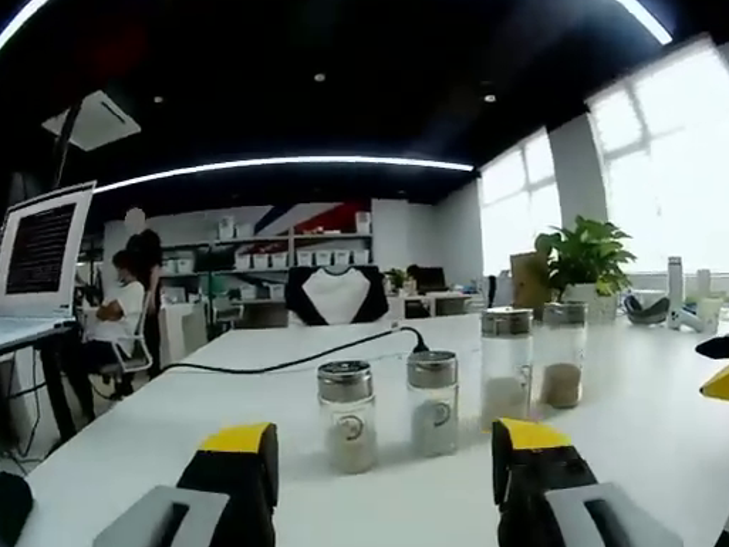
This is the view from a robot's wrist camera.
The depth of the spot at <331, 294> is 1.37 m.
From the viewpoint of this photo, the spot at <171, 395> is 0.36 m away.
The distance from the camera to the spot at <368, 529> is 0.14 m.
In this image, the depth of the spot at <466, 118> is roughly 2.88 m.
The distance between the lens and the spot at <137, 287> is 1.72 m.
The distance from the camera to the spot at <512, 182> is 3.32 m.
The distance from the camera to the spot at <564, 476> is 0.05 m.
